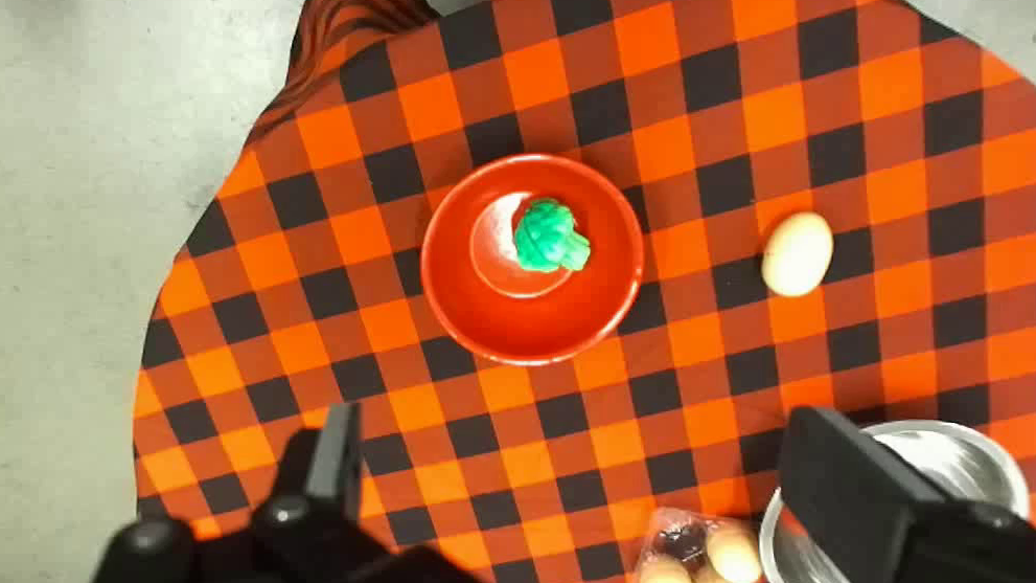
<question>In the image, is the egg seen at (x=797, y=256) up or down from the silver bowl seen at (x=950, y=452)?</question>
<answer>up</answer>
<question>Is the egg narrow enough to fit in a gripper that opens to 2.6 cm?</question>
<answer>no</answer>
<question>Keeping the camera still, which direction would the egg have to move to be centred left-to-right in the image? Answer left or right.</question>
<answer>left</answer>
